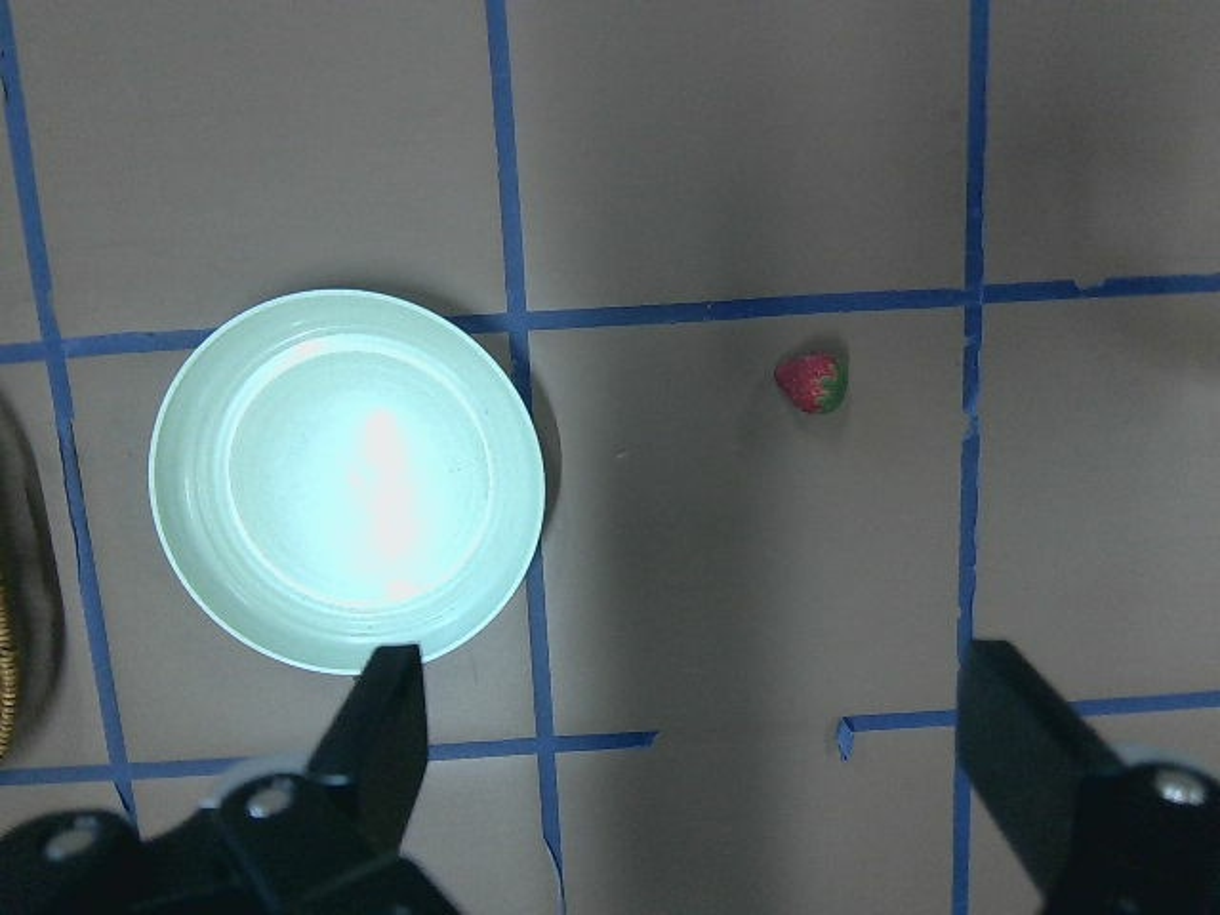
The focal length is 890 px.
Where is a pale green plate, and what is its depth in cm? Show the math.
Pixel: (345, 462)
Edges: (153, 513), (538, 445)
Size in the image = √((538 − 153)² + (513 − 445)²) = 391 px
True size ≈ 19.5 cm
Distance = focal length × true size ÷ size in the image = 890 × 19.5 ÷ 391 = 44.4 cm
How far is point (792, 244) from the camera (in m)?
0.455
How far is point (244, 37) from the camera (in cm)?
42.7
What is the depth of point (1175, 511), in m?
0.492
